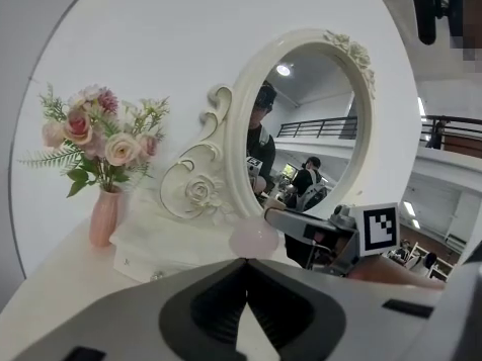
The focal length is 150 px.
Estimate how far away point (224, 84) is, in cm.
27.2
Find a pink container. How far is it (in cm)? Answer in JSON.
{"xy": [254, 240], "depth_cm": 23.7}
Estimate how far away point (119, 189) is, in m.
0.245
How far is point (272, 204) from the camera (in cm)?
23.5
